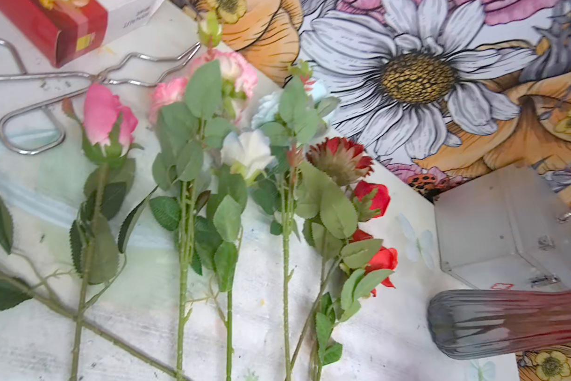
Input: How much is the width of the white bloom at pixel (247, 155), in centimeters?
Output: 4.8
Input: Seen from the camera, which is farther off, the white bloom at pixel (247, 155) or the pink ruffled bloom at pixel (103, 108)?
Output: white bloom
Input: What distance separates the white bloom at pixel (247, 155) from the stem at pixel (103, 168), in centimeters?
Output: 14.0
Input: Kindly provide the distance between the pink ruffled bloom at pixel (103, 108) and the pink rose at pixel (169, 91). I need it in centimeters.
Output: 6.7
